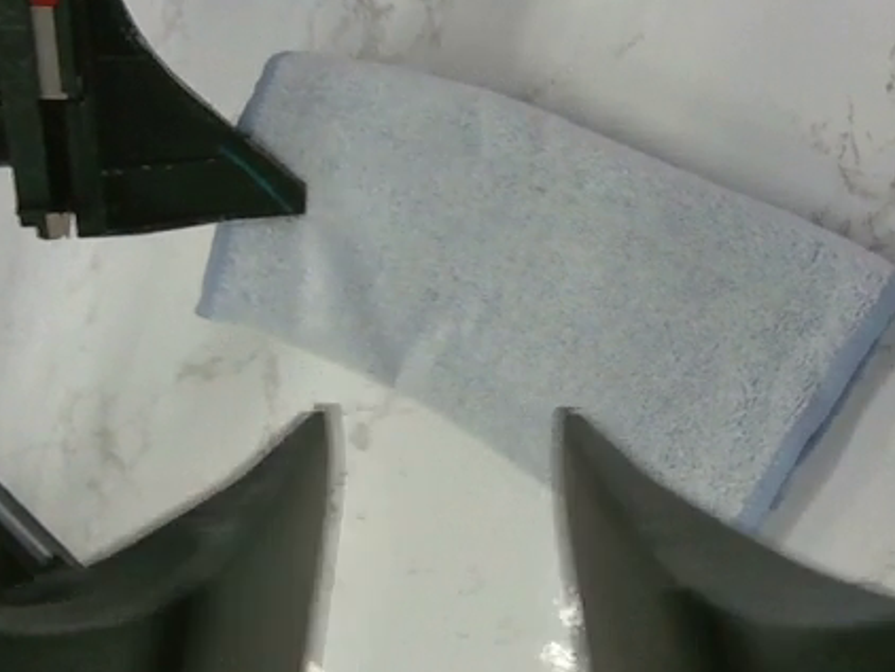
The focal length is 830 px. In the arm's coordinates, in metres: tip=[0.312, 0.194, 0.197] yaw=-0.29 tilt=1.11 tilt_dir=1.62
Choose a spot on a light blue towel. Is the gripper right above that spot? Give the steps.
Light blue towel: pixel (493, 259)
Where the gripper would land: (717, 429)
Error right in the image ~ -0.081 m
Error up in the image ~ 0.068 m
Image right, in the arm's axes = (cos(yaw), sin(yaw)) = (cos(-0.29), sin(-0.29)) = (0.958, -0.286)
Image up, in the arm's axes = (-sin(yaw), cos(yaw)) = (0.286, 0.958)
Move = error right * image right + error up * image up = -0.081 * (0.958, -0.286) + 0.068 * (0.286, 0.958) = (-0.058, 0.088) m
New position = tip + move = (0.312, 0.194) + (-0.058, 0.088) = (0.254, 0.282) m
Distance to move = sqrt((-0.058)**2 + 0.088**2) = 0.105 m
Lined up (within 0.02 m)? 0.105 >= 0.02, so no
